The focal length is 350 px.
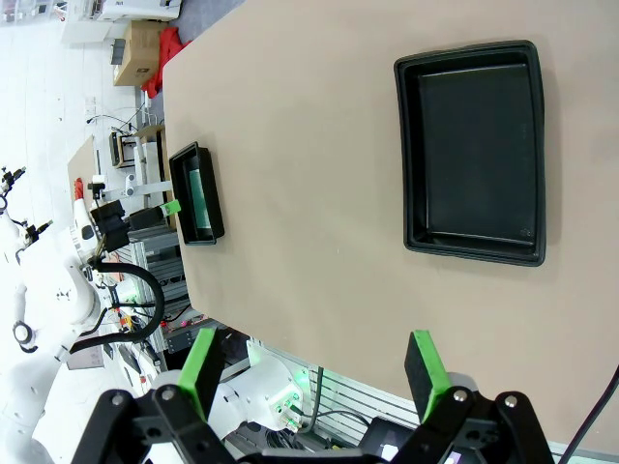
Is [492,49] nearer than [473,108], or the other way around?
[492,49]

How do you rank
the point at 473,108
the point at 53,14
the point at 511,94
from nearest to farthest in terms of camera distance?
the point at 511,94
the point at 473,108
the point at 53,14

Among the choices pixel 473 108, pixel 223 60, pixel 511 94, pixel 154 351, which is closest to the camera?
pixel 511 94

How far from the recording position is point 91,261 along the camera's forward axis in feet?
1.816

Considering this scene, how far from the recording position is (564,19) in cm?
19.6

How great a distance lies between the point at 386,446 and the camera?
572mm

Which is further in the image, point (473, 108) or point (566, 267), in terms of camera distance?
point (473, 108)

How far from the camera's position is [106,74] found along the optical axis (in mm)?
2593

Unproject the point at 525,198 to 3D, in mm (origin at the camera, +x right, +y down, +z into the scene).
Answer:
(195, -38, 269)

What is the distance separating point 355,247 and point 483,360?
20.2 centimetres

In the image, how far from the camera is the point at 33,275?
486 millimetres

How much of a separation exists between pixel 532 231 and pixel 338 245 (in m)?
0.237

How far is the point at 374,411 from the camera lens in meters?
0.642

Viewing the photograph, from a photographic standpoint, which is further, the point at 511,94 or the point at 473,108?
the point at 473,108

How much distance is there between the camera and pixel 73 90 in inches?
94.22

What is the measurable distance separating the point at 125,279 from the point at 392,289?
1767mm

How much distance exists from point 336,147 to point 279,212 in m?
0.143

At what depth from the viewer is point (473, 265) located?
1.049 feet

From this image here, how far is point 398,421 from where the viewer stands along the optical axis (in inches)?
23.72

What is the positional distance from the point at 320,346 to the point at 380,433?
268 mm

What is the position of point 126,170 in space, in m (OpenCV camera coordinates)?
(-1.685, -0.640, 2.834)

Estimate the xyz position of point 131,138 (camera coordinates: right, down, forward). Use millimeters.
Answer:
(-1619, -921, 2761)

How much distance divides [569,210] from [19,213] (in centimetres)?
331.1
